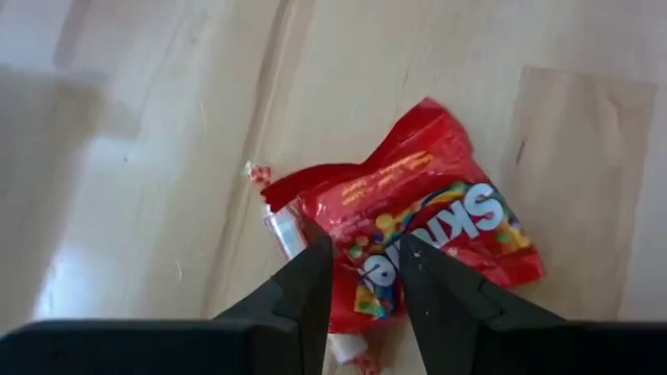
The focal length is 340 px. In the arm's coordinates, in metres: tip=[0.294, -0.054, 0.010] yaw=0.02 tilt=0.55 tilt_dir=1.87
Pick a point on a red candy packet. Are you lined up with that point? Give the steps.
Red candy packet: pixel (438, 234)
Where the gripper would land: (367, 249)
Error right in the picture ≈ 0.023 m
Error up in the picture ≈ 0.005 m
Picture right, in the arm's axes = (cos(yaw), sin(yaw)) = (cos(0.02), sin(0.02)) = (1.000, 0.020)
Picture up, in the arm's axes = (-sin(yaw), cos(yaw)) = (-0.020, 1.000)
Move = error right × picture right + error up × picture up = 0.023 × (1.000, 0.020) + 0.005 × (-0.020, 1.000) = (0.023, 0.005) m
Target = tip + move = (0.294, -0.054) + (0.023, 0.005) = (0.317, -0.049) m
Length of the move = √(0.023² + 0.005²) = 0.024 m
Lined up (within 0.02 m)? 0.024 ≥ 0.02, so no
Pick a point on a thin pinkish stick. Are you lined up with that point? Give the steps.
Thin pinkish stick: pixel (287, 229)
Where the gripper would land: (367, 249)
Error right in the picture ≈ -0.029 m
Error up in the picture ≈ 0.007 m
Picture right, in the arm's axes = (cos(yaw), sin(yaw)) = (cos(0.02), sin(0.02)) = (1.000, 0.020)
Picture up, in the arm's axes = (-sin(yaw), cos(yaw)) = (-0.020, 1.000)
Move = error right × picture right + error up × picture up = -0.029 × (1.000, 0.020) + 0.007 × (-0.020, 1.000) = (-0.029, 0.006) m
Target = tip + move = (0.294, -0.054) + (-0.029, 0.006) = (0.265, -0.048) m
Length of the move = √((-0.029)² + 0.006²) = 0.030 m
Lined up (within 0.02 m)? 0.030 ≥ 0.02, so no
